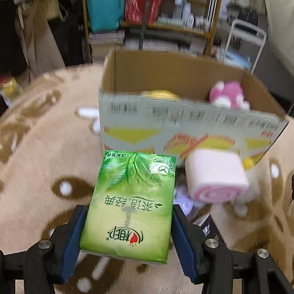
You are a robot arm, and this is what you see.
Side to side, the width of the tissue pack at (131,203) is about 50 mm.
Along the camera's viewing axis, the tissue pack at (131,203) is 105 mm out.
